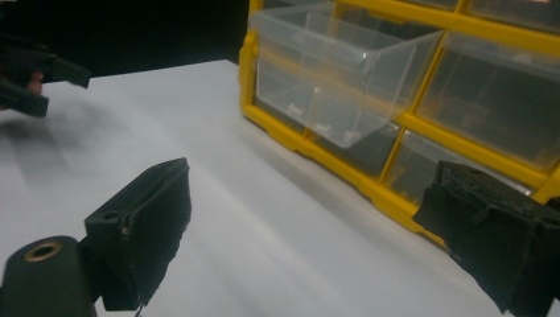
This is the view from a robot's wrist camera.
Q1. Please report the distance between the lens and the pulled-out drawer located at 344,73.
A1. 204 millimeters

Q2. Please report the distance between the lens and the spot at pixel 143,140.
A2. 396 millimeters

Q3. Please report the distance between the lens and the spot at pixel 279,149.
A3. 422 millimeters

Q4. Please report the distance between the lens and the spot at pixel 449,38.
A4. 244 millimeters

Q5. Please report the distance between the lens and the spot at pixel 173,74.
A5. 589 millimeters

